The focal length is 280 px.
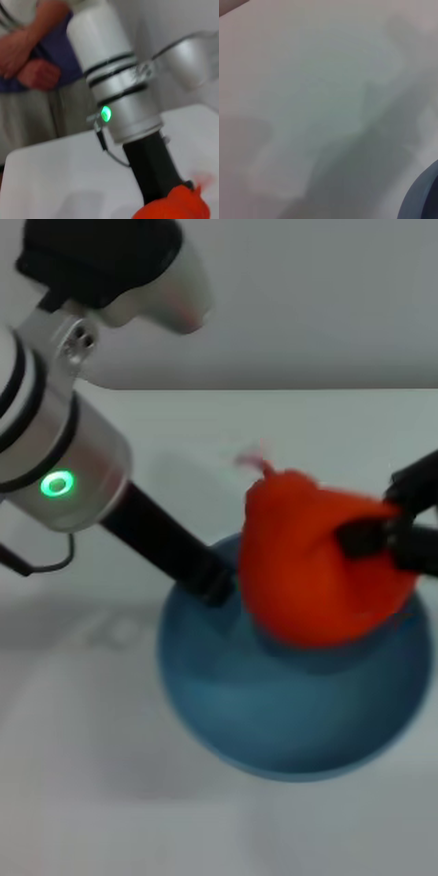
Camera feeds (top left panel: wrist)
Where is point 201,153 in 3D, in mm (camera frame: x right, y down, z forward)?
(195, 93, 587)

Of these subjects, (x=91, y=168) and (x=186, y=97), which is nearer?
(x=91, y=168)

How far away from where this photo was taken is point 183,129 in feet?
2.236

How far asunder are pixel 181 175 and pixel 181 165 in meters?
0.028

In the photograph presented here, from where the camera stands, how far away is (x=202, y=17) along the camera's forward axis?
686 mm

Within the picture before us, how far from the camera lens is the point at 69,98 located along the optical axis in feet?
2.998

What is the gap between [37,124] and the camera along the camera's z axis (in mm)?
916

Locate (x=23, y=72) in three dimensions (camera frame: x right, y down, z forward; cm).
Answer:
(-22.3, -9.7, 72.3)

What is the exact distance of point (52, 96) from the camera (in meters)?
0.907

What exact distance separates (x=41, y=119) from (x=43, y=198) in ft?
1.334

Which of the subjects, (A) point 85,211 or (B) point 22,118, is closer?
(A) point 85,211

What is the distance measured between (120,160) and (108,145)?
0.224 feet

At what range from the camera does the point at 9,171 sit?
2.097 feet

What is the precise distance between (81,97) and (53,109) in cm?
10.0

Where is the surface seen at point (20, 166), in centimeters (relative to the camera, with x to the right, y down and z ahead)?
(-20.8, 13.4, 65.0)

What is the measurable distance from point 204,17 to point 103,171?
44.2 centimetres

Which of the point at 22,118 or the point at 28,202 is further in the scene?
the point at 22,118

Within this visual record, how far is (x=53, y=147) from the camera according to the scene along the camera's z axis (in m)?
0.700

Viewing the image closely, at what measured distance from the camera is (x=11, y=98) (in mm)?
857

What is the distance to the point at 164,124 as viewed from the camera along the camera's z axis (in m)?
0.725

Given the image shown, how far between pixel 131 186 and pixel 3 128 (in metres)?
0.539
